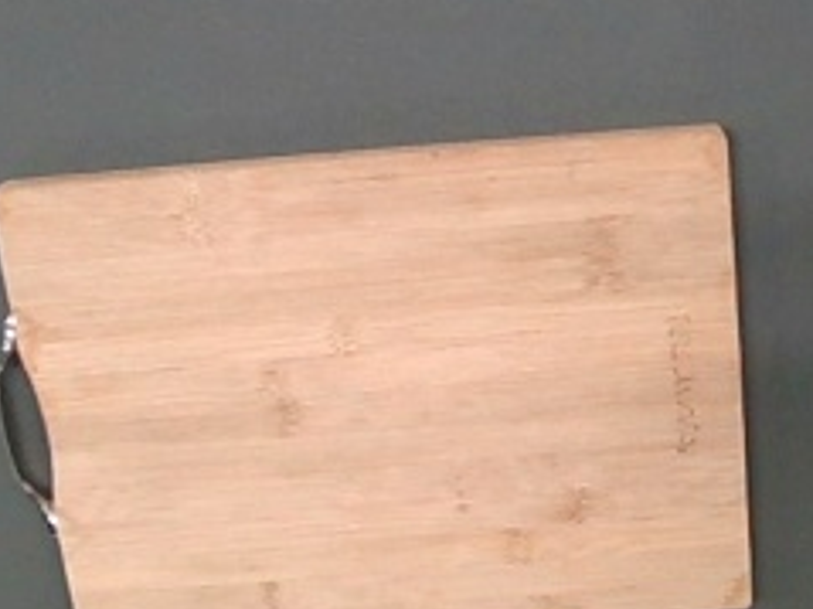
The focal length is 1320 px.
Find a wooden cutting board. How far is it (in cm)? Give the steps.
Position in the image: (389, 389)
Edge pixels: (47, 417), (739, 367)
Span in the image = sqrt((739 - 47)**2 + (417 - 367)**2) = 694 px
Physical span ~ 32.5 cm
Depth = focal length * physical span / span in the image = 1320 * 32.5 / 694 = 61.8 cm
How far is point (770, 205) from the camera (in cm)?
60.3
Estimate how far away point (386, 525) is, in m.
0.63
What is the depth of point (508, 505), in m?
0.63
